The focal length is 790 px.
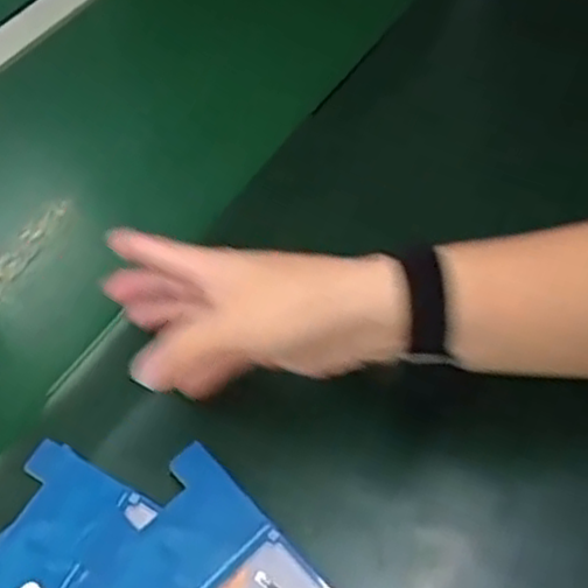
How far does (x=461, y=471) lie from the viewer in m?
0.438

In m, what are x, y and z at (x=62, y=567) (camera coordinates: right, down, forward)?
(-0.111, 0.128, 0.393)

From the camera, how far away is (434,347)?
0.372 meters

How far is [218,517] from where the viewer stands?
40.4 cm

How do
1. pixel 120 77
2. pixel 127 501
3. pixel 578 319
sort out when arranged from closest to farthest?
1. pixel 578 319
2. pixel 127 501
3. pixel 120 77

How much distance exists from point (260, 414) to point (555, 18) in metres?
0.469

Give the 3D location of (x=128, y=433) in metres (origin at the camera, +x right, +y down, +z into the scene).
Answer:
(-0.098, 0.080, 0.475)

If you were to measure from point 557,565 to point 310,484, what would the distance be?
0.390 ft

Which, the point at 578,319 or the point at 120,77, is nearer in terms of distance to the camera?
the point at 578,319

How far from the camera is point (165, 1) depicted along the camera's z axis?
0.961m

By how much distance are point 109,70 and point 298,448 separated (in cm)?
81.2

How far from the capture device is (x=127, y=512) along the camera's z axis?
0.409 m

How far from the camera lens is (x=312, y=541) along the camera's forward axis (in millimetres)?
406

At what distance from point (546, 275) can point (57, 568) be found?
26.3 centimetres

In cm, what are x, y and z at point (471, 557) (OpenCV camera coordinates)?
(8.2, 12.1, 41.2)

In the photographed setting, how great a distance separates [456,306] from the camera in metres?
0.365

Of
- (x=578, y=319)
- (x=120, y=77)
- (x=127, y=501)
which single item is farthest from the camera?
(x=120, y=77)

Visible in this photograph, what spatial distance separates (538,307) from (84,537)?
238 millimetres

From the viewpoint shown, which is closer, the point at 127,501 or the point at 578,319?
the point at 578,319

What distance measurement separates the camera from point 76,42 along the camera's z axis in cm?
103.2

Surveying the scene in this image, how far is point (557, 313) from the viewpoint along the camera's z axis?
35.7 cm

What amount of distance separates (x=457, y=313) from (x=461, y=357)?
2.2 cm
